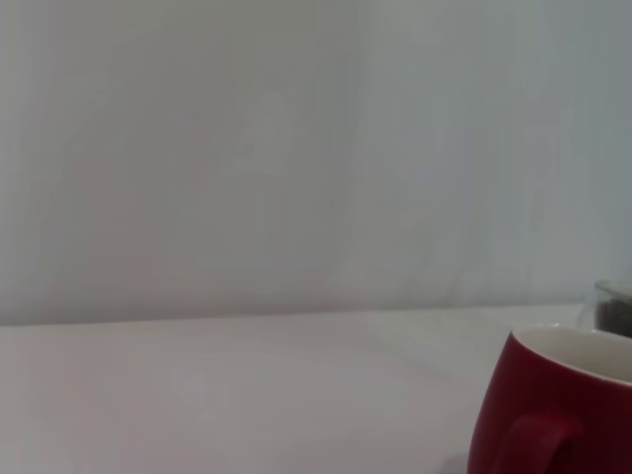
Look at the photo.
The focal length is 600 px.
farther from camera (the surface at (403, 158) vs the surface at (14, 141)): surface at (403, 158)
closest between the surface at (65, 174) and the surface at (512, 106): surface at (65, 174)
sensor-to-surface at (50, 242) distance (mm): 457
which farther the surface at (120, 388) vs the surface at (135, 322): surface at (135, 322)
